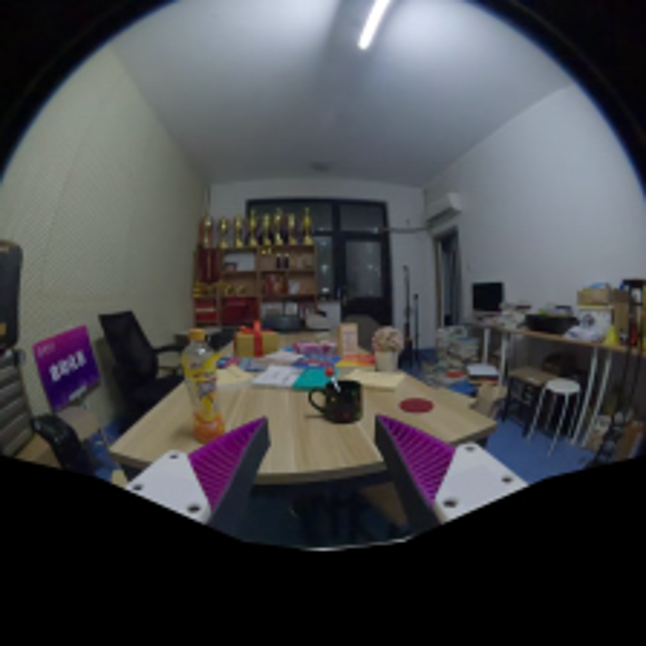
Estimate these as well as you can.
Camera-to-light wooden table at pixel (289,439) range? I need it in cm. 46
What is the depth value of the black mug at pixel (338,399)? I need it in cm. 52
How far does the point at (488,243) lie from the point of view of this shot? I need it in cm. 244
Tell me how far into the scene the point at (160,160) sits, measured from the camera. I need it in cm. 177
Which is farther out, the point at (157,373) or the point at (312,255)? point at (312,255)
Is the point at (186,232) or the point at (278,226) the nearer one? point at (186,232)
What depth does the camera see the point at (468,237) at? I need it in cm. 287
